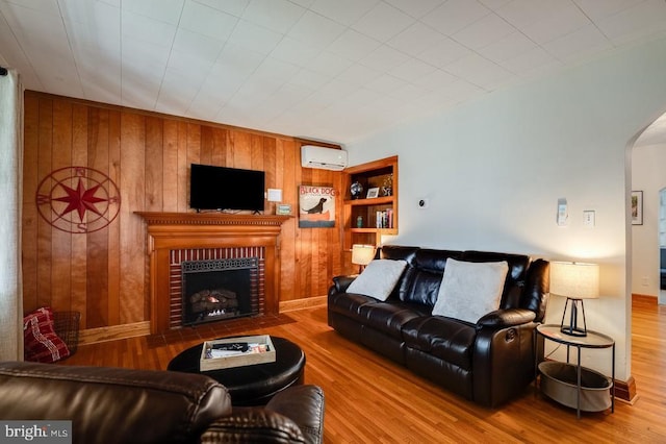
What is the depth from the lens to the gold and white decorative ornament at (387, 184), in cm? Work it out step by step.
Edge pixels: (387, 174), (387, 196)
True span across the view ≈ 32.8 cm
Span in pixels = 196 - 174 = 22 px
Focal length ≈ 310 px
Distance from the camera = focal length × true span / span in pixels = 310 × 32.8 / 22 = 462.2 cm
